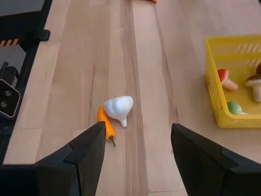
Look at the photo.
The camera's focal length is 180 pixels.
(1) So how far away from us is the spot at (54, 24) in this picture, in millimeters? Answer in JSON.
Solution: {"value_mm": 358}
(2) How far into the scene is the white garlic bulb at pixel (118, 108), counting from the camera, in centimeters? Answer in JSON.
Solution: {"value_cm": 21.4}
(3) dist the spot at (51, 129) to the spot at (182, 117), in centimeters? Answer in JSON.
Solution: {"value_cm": 17.7}
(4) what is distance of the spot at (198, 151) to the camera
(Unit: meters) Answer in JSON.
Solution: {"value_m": 0.077}
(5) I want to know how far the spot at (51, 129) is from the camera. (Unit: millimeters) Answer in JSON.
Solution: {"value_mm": 239}
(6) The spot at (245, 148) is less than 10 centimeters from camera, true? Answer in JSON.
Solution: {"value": false}
